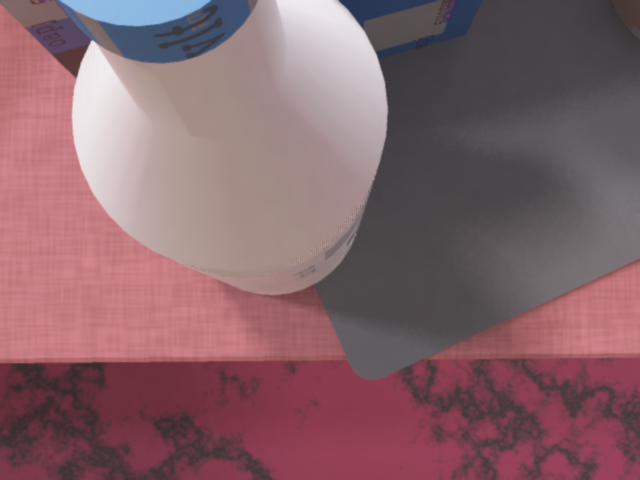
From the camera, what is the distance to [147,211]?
216mm

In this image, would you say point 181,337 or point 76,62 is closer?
point 76,62

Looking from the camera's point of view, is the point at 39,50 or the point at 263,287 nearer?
the point at 263,287

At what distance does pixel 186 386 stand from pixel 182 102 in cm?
111.9

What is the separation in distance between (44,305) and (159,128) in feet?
0.84

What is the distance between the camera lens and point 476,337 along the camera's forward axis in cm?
41.6

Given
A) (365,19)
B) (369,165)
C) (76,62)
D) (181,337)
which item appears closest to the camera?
(369,165)

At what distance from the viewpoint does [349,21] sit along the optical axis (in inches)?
9.04

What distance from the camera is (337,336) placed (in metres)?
0.41

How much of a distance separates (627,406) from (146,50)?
47.70 inches

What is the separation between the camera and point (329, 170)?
213mm

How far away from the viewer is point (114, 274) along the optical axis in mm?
420

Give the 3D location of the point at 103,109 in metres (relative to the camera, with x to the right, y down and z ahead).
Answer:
(-0.045, -0.027, 0.201)

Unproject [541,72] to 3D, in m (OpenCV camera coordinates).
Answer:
(0.096, -0.073, 0.424)

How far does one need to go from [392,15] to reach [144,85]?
0.751ft

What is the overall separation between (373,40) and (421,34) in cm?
2.4

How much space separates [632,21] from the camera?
413 mm

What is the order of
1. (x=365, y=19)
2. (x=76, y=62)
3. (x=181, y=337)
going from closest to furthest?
(x=76, y=62), (x=365, y=19), (x=181, y=337)

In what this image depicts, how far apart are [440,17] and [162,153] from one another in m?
0.22

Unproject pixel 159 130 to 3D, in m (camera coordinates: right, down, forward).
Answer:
(-0.030, -0.021, 0.184)

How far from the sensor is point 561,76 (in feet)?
1.39

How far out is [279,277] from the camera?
0.29 meters

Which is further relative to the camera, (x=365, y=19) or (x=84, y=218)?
(x=84, y=218)
